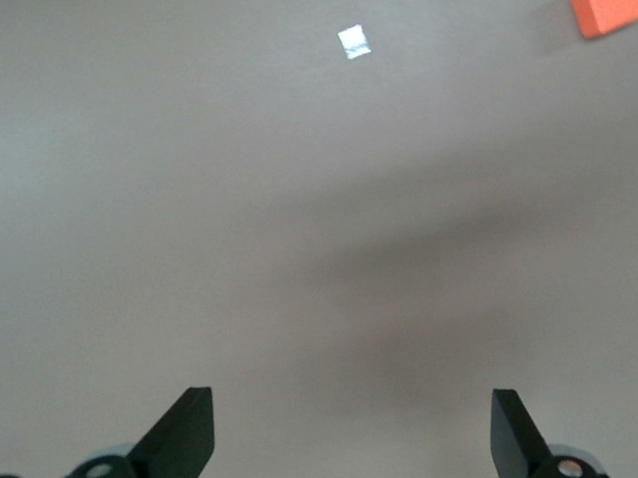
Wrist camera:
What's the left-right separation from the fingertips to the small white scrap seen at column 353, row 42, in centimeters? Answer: Left 2.4 cm.
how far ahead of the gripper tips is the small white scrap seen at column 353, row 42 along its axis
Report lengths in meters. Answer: 0.370 m.
